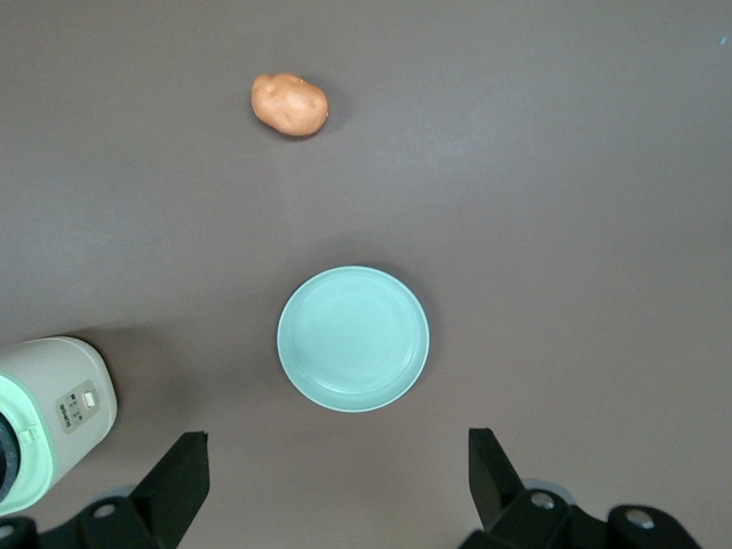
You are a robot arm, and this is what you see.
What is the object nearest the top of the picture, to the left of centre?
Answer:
It is a light brown object that looks like a potato.
Of the spot at (708, 341) and the spot at (71, 422), which has the smaller depth?
Answer:
the spot at (71, 422)
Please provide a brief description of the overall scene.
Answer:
The photograph shows a plain grey surface seen from above, with a few widely spaced items resting on it. There is a potato-like object, a turquoise plate and, at the left edge, a partly visible white and mint-green appliance. Two black gripper fingers extend into view from the bottom edge.
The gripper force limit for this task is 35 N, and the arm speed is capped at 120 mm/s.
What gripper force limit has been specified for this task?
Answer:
35 N
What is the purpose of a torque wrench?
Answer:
A torque wrench is used to tighten a fastener to a specified torque.
How far is the small white button panel @ (79, 407) from where the picture was taken? In inches, please. Spell it out.
Answer:
twenty inches
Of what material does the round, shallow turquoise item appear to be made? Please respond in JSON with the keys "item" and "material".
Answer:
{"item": "round turquoise item", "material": "plastic"}
